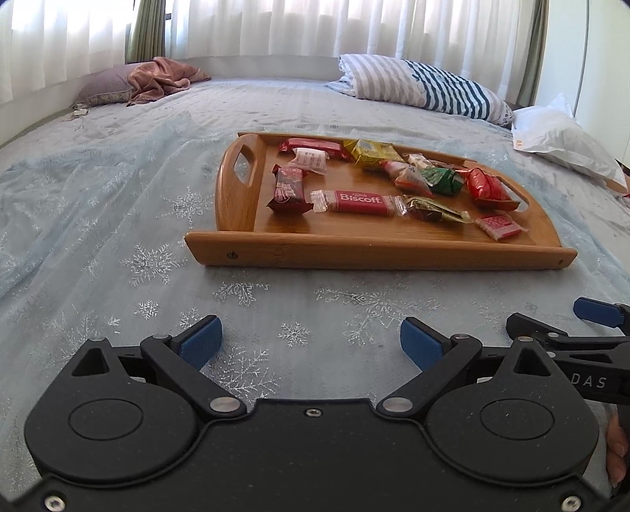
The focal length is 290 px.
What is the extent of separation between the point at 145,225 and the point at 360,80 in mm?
1070

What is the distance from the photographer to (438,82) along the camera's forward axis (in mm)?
1111

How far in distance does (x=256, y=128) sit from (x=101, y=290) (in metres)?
0.404

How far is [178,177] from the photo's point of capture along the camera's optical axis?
0.291 m

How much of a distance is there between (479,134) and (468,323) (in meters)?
0.911

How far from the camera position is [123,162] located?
0.981ft

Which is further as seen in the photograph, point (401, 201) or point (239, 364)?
point (401, 201)

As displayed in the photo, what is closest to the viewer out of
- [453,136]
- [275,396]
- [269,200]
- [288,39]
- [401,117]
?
[275,396]

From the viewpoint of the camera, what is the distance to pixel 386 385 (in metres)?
0.133

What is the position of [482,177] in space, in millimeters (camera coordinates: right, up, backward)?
(204, 86, -305)

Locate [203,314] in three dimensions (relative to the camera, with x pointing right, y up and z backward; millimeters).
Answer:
(-64, -39, -161)

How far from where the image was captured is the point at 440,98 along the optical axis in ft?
3.565

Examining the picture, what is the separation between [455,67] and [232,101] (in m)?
1.410

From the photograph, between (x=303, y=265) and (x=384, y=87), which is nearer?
(x=303, y=265)

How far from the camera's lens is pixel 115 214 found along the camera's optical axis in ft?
0.711

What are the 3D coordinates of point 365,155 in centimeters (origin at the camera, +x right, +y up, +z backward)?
(6.2, 11.1, -33.7)

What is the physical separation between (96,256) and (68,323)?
0.204 feet

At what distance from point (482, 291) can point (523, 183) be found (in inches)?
12.53

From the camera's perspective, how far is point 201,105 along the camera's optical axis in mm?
684

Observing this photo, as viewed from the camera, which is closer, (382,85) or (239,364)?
(239,364)

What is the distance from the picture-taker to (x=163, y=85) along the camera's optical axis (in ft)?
2.816

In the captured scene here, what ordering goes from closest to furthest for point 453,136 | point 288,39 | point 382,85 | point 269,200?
point 269,200 < point 453,136 < point 382,85 < point 288,39

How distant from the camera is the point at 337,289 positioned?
0.624 ft
